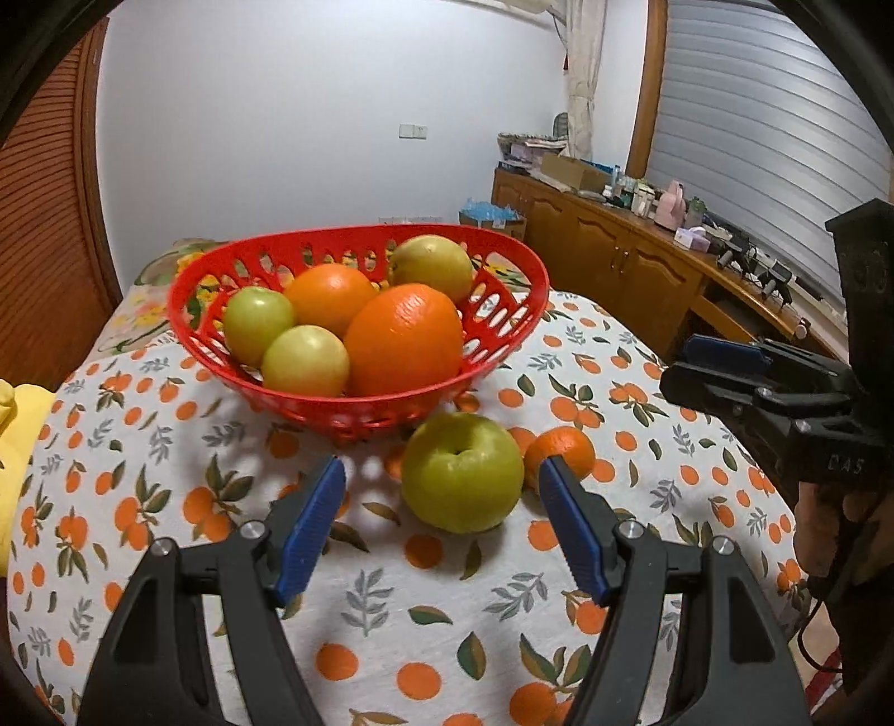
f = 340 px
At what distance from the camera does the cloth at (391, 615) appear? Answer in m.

Close to 0.138 m.

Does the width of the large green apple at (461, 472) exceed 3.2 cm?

Yes.

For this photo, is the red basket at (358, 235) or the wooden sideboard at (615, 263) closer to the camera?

The red basket, I think.

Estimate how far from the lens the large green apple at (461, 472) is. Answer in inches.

5.7 in from the camera.

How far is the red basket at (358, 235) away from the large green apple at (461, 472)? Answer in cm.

Somewhere around 24.8 cm.

